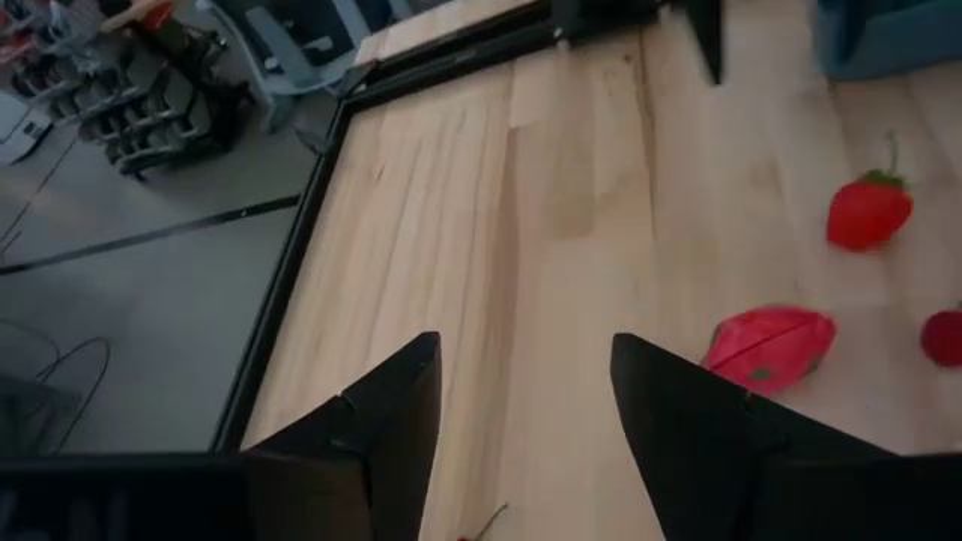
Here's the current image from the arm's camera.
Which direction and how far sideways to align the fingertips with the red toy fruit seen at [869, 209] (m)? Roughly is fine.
0.22 m to the right
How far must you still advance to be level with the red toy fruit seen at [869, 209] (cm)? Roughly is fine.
~19 cm
